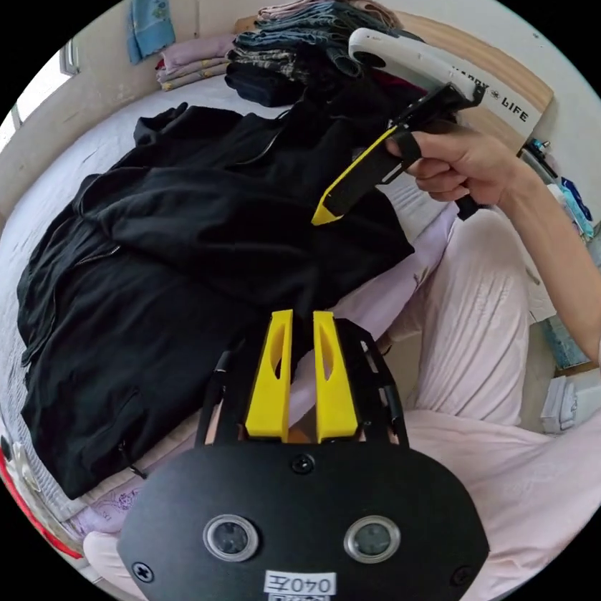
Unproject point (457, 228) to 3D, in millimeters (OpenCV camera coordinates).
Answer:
(302, -143, 304)

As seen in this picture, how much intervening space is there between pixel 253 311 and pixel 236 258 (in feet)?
0.198

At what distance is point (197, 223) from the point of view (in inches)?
8.21

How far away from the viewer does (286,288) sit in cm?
20.0

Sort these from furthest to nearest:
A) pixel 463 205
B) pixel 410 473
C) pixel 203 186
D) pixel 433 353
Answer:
pixel 433 353, pixel 203 186, pixel 463 205, pixel 410 473

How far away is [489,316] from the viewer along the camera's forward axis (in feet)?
0.715

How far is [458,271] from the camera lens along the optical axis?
0.284 m

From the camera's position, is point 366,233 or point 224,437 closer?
point 224,437

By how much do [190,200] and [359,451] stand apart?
11.63 inches

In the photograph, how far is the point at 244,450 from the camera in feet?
0.154

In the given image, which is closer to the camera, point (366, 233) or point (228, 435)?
point (228, 435)

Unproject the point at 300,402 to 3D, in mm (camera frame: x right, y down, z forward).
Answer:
(-1, 106, 195)

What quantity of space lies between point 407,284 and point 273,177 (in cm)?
25.4

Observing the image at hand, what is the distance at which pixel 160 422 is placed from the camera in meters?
0.151

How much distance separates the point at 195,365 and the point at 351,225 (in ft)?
0.746

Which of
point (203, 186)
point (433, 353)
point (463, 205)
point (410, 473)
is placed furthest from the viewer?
point (433, 353)

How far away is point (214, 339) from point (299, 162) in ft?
0.951

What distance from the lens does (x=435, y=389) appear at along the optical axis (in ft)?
0.918

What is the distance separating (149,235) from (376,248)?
283mm

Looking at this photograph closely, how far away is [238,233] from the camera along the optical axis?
0.704 feet

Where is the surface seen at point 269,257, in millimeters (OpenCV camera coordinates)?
(-32, -45, 207)

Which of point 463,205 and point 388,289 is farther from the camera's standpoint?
point 388,289

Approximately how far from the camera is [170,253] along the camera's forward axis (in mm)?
203
